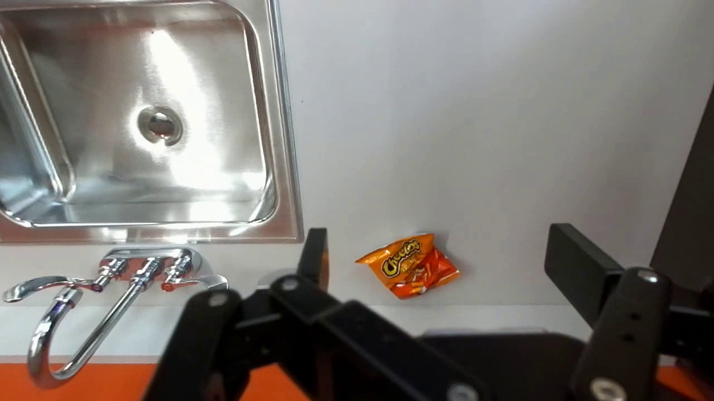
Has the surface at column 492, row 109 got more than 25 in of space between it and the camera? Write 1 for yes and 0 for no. 0
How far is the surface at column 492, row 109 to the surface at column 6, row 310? 31.5 in
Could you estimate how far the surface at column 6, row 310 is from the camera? 25.9 in
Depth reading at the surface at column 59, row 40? 22.9 in
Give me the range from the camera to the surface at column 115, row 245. 24.8 in
